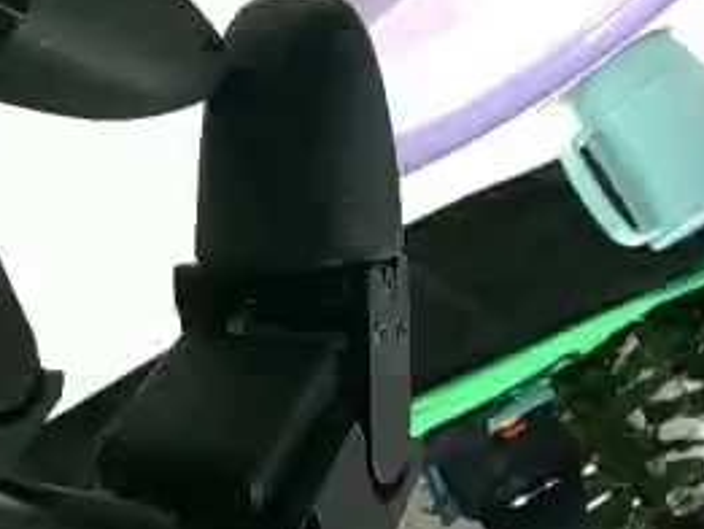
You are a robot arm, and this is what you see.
**Question:** Could you check which is nearer to the camera, the surface at (605, 379) or the surface at (57, 338)?
**Answer:** The surface at (57, 338) is closest.

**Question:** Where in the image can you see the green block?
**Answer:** I don't see the green block anywhere in the frame.

**Question:** Quick one: depth of the surface at (500, 495) in inches? Round it.
**Answer:** About 171 inches.

